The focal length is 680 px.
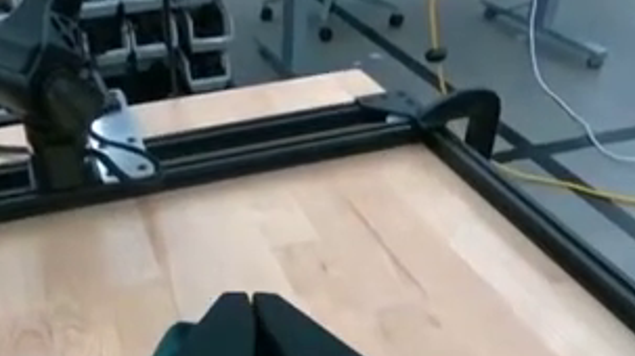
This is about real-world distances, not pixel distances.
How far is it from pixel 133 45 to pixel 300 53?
832 mm

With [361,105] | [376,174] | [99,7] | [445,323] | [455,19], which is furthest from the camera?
[455,19]

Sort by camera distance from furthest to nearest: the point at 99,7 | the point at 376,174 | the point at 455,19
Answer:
the point at 455,19 > the point at 99,7 > the point at 376,174

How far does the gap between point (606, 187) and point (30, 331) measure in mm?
2130

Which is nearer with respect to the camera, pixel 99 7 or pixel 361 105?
pixel 361 105

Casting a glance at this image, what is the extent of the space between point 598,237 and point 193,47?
4.485ft

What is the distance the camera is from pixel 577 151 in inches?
97.75

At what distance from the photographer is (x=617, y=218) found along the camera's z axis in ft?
7.15

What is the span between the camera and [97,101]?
570 mm

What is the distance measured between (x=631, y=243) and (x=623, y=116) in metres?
0.79

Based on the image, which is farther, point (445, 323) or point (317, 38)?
point (317, 38)

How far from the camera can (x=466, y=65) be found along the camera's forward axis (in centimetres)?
304.3

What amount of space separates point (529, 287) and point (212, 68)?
6.551ft

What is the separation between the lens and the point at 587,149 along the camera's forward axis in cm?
249.8

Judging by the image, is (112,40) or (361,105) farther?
(112,40)

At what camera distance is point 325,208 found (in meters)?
0.63

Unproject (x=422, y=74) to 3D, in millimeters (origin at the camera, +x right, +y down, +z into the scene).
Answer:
(411, -427, 2952)

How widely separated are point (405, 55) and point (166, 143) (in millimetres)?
2541

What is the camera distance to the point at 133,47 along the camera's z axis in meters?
2.23

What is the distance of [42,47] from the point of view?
517 millimetres

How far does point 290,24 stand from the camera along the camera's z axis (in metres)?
2.77

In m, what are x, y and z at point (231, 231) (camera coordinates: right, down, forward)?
(-0.077, 0.047, 0.593)

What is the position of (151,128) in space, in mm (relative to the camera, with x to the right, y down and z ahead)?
(-181, -54, 718)
